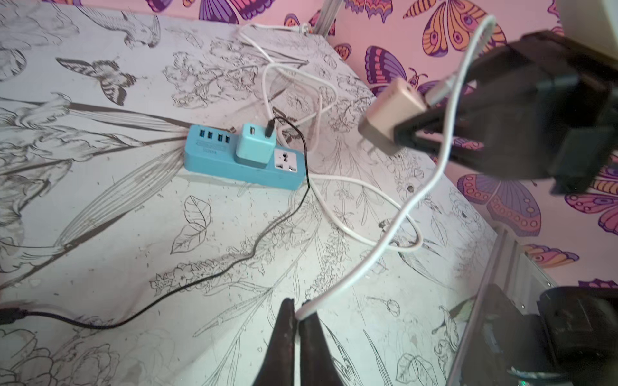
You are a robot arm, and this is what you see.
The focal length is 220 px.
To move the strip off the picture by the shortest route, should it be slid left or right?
left
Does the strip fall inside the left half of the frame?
yes
